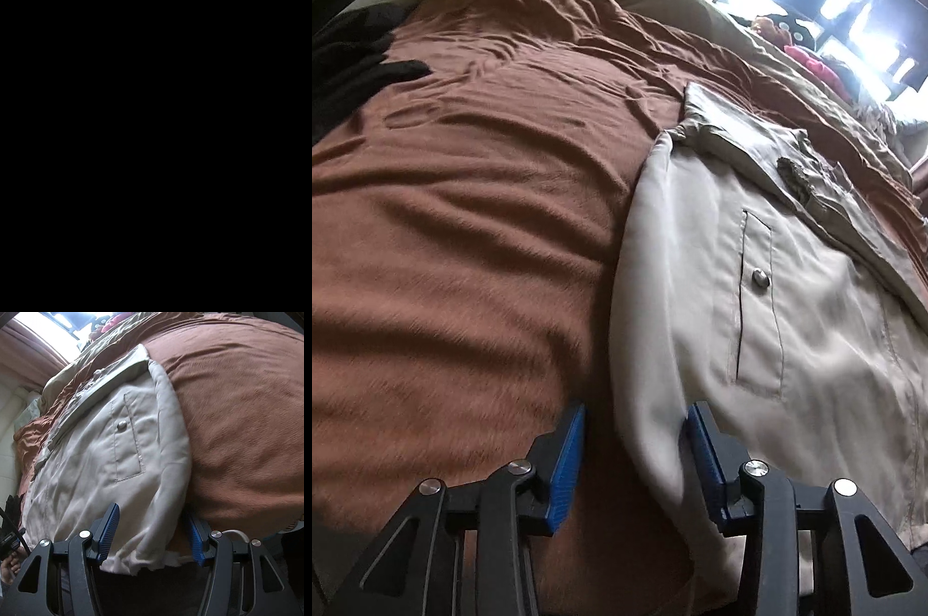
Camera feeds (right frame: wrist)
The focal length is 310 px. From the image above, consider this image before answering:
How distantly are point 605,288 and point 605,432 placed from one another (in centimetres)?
6.7

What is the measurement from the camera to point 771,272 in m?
0.193

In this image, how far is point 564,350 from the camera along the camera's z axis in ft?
0.413

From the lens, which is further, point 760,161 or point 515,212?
point 760,161

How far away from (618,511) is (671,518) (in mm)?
20

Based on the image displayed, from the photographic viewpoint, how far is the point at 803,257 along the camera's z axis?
226 mm

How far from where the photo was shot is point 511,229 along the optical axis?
0.147 metres

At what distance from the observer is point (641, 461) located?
3.79 inches

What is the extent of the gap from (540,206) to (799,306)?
17.4 centimetres

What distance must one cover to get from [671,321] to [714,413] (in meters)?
0.045

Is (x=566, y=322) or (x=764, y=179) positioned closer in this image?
(x=566, y=322)

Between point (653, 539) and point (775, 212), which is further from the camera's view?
point (775, 212)

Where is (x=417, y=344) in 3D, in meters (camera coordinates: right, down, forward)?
(-0.080, 0.013, 0.102)

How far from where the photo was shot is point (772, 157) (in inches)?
13.96

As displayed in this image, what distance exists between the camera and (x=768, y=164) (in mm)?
337

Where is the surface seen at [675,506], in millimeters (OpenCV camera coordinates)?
(19, 68, 89)

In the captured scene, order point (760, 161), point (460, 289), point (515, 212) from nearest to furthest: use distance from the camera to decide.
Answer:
point (460, 289) → point (515, 212) → point (760, 161)

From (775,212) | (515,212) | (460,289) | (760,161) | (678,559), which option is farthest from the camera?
(760,161)

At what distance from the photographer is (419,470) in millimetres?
80

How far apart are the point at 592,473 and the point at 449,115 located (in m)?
0.261

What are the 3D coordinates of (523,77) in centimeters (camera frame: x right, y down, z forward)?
(-10.6, -24.9, 25.2)

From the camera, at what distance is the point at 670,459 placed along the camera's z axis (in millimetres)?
97

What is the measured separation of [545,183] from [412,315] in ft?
0.356
